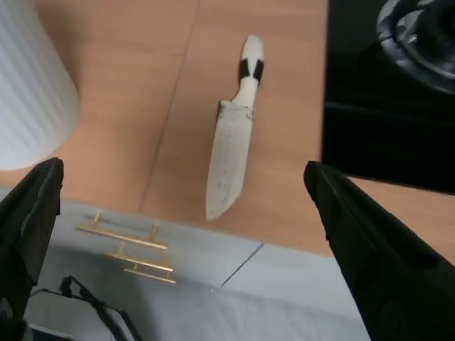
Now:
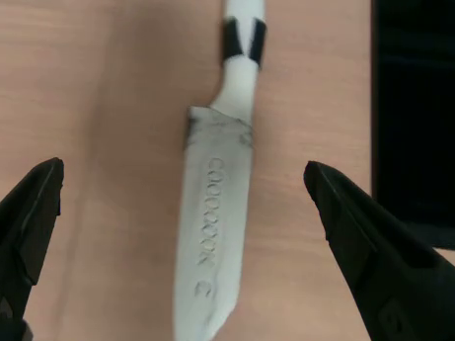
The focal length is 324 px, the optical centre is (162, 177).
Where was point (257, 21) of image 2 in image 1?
[258, 60]
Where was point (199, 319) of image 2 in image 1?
[219, 201]
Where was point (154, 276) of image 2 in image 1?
[195, 184]
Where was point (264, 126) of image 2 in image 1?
[261, 114]
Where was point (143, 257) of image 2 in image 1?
[189, 174]
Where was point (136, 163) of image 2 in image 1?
[188, 129]
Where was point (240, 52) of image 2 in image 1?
[248, 74]
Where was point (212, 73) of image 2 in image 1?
[233, 87]
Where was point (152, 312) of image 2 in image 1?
[193, 201]
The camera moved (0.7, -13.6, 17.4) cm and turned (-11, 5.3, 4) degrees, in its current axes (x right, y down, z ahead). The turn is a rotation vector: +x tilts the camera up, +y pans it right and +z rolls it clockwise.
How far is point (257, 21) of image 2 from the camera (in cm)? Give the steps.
Match in image 1: (258, 60)
Lens distortion: small
Corrected for the turn = (258, 60) rotated by (11, -5.3, -4) degrees = (222, -19)
Disparity in y = -19 − 21 = -40 px
Pixels from centre = -19 − 177 = -196 px
Depth = (focal length × move down − pixels from centre × move ahead) ÷ disparity = (324 × (-13.6) − (-196) × 17.4) ÷ (-40) = (-4406.4 − (-3410.4)) ÷ (-40) = -996 ÷ (-40) = 24.9 cm
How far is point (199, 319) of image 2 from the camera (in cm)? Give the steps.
Match in image 1: (219, 201)
Lens distortion: small
Corrected for the turn = (219, 201) rotated by (11, -5.3, -4) degrees = (188, 136)
Disparity in y = 136 − 319 = -183 px
Pixels from centre = 136 − 177 = -41 px
Depth = (focal length × move down − pixels from centre × move ahead) ÷ disparity = (324 × (-13.6) − (-41) × 17.4) ÷ (-183) = (-4406.4 − (-713.4)) ÷ (-183) = -3693 ÷ (-183) = 20.2 cm
